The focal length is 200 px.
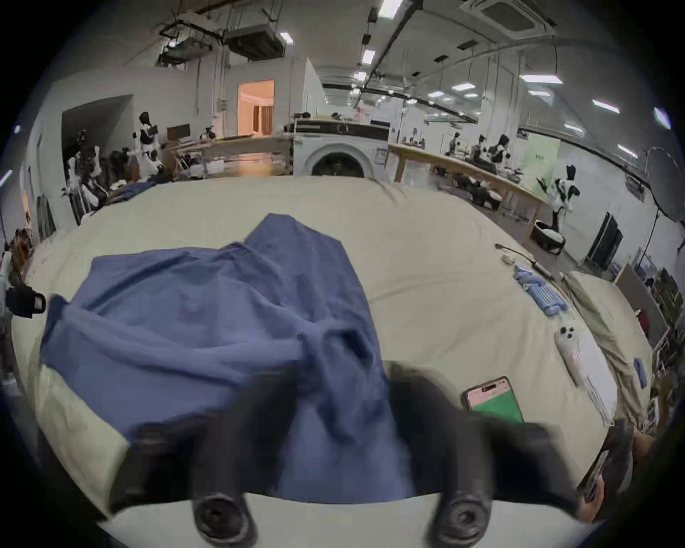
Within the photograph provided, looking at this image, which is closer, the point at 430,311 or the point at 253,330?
the point at 253,330

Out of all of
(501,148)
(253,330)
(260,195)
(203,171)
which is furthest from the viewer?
(501,148)

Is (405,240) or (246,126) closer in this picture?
(405,240)

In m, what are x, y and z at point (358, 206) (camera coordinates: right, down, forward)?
(0.043, -0.190, 0.548)

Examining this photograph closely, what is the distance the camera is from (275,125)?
15.175 feet

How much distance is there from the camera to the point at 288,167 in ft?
4.769

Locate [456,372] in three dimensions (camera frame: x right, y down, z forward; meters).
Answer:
(0.136, 0.117, 0.199)

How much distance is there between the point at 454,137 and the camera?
459.7cm

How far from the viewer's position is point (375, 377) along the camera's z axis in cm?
13.2

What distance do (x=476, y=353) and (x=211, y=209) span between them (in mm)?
671

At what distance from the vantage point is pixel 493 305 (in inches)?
11.53

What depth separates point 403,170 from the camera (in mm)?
1208

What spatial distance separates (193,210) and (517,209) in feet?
15.827

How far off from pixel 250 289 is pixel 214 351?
0.233ft

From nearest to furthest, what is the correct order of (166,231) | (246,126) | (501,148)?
(166,231)
(501,148)
(246,126)

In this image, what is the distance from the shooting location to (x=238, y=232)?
0.386 meters

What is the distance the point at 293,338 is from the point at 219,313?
0.078 meters

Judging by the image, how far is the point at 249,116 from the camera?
4.448 meters

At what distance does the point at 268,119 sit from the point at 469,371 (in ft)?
21.939

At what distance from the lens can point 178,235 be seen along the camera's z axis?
0.363 metres

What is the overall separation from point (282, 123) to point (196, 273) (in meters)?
6.281

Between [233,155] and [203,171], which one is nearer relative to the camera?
[233,155]

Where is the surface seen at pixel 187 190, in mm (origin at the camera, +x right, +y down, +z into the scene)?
(-652, -351, 643)
